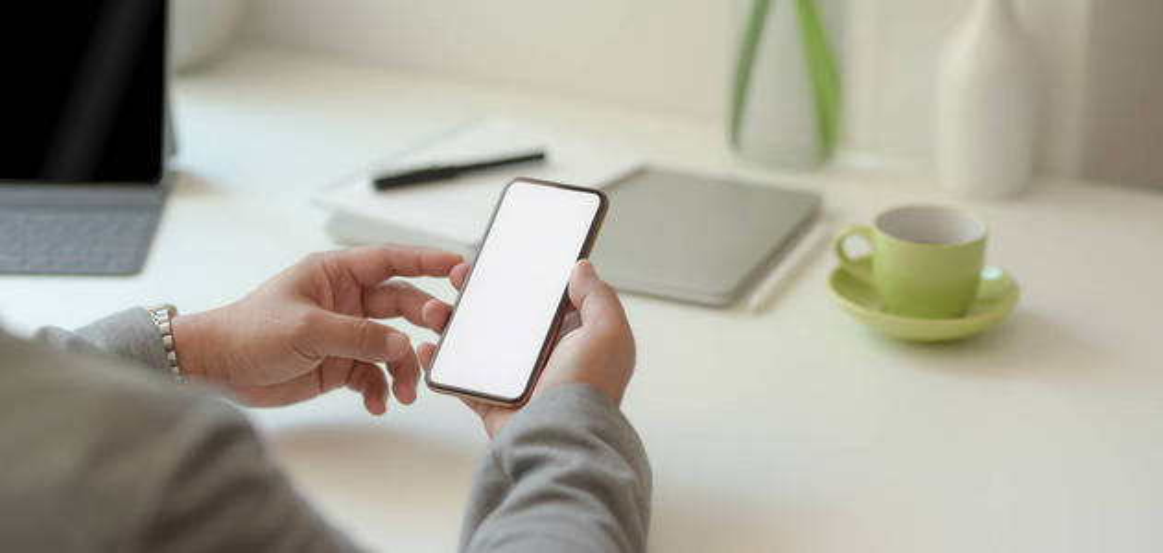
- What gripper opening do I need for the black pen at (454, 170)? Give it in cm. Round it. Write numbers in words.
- one centimetre
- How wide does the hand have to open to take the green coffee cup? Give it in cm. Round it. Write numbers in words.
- eight centimetres
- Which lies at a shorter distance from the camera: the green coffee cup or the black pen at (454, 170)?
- the green coffee cup
